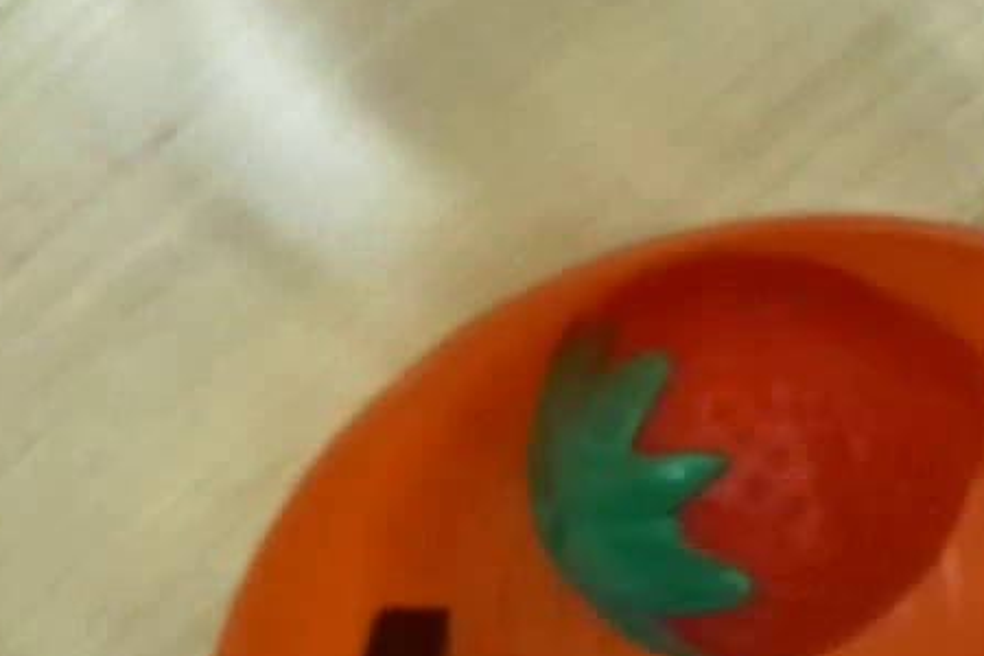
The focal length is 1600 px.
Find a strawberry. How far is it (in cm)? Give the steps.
Location: (757, 434)
Edges: (551, 362), (936, 555)
Size in pixels = √((936 - 551)² + (555 - 362)²) = 431 px
True size ≈ 4.8 cm
Distance = focal length · true size / size in pixels = 1600 · 4.8 / 431 = 17.8 cm
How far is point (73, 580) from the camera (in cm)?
19.7
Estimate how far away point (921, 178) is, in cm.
18.6
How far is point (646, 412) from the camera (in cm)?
17.0
